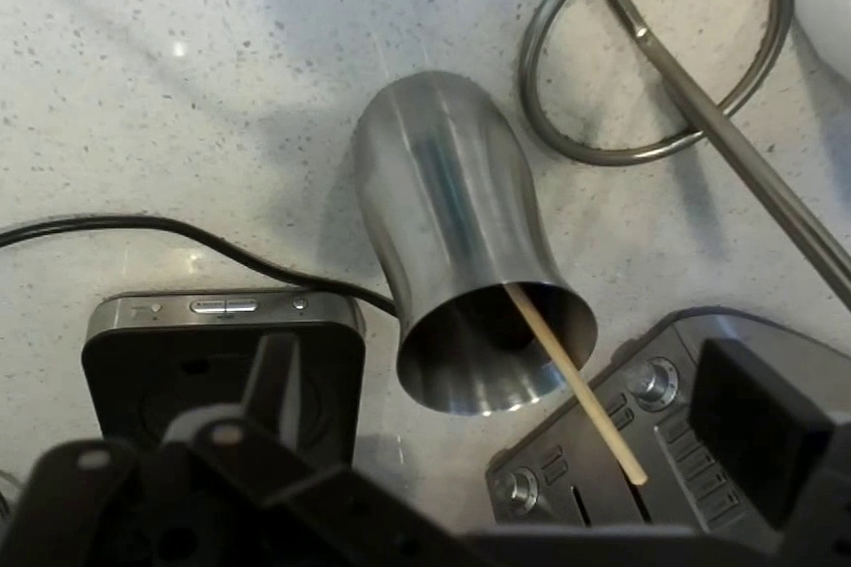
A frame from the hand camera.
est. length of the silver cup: 17.1 cm
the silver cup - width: 7.0 cm
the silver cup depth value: 32.3 cm
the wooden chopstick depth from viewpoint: 28.7 cm
